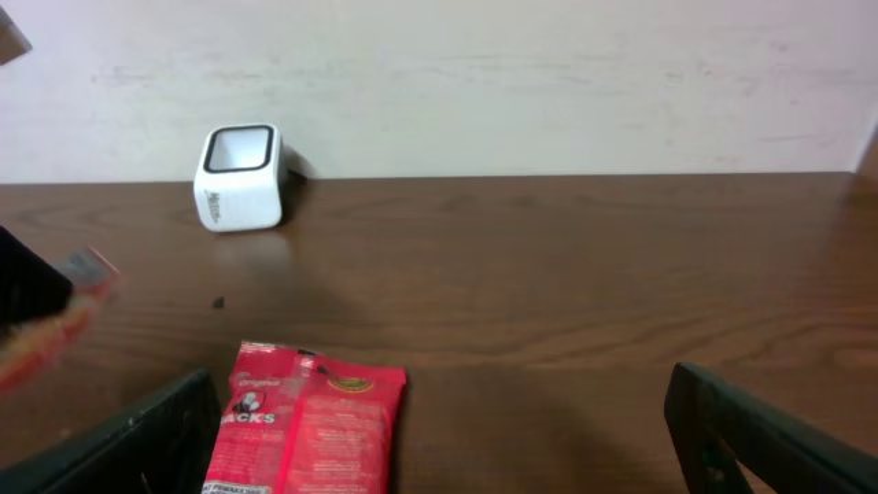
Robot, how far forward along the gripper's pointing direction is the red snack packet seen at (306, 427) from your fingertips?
About 0.103 meters along the axis.
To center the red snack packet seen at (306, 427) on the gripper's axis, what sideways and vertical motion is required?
Move 0.069 meters to the left and 0.116 meters down.
